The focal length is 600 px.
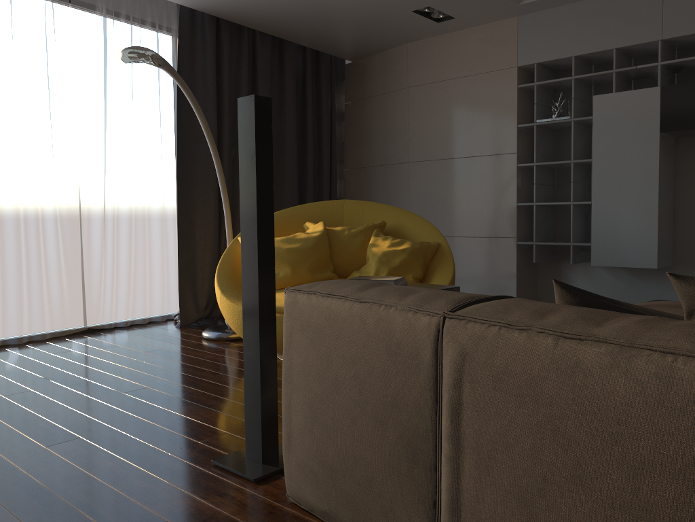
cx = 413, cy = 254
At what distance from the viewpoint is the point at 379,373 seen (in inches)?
54.5

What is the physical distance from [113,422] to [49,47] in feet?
10.1

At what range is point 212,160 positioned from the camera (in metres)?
4.95

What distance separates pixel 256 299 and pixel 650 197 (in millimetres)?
3205

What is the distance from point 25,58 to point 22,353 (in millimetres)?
2016

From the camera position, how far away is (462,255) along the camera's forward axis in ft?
17.4

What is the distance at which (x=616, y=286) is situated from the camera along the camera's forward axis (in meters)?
4.84

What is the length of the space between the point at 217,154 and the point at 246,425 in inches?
99.7

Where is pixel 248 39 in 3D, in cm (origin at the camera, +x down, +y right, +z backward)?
(-194, -148, -537)

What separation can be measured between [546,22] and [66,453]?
14.0ft

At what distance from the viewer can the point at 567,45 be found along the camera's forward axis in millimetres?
4595

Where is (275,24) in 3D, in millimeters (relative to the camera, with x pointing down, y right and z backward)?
(-1940, -1153, -5024)

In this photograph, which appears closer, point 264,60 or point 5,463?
point 5,463

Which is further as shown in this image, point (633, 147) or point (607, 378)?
point (633, 147)

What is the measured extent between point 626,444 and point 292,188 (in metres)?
5.16

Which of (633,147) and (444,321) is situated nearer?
(444,321)

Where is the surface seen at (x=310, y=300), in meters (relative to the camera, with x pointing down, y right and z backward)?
(0.12, -0.28, -1.65)

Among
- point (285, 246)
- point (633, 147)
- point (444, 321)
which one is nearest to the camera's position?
point (444, 321)

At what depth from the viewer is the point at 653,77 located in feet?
14.9

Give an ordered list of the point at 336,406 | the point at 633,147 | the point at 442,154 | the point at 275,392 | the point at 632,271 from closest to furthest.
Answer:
the point at 336,406 → the point at 275,392 → the point at 633,147 → the point at 632,271 → the point at 442,154

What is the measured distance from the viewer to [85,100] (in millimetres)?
4473

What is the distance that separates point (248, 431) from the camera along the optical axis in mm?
2095

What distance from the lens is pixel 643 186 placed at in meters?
4.29
